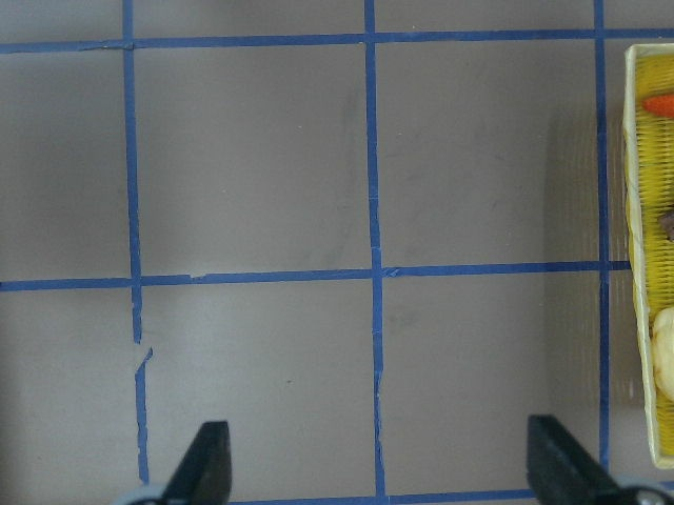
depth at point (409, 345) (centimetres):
50.2
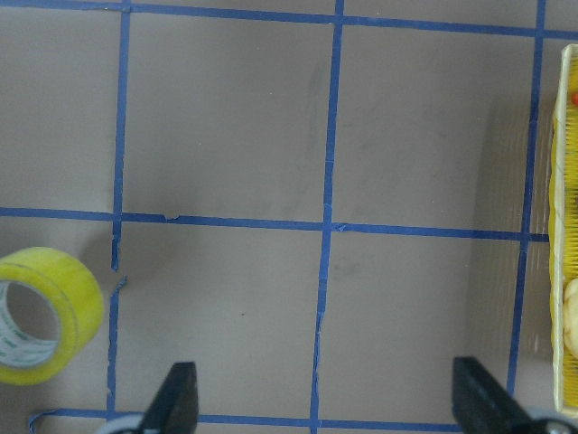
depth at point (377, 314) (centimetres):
49.8
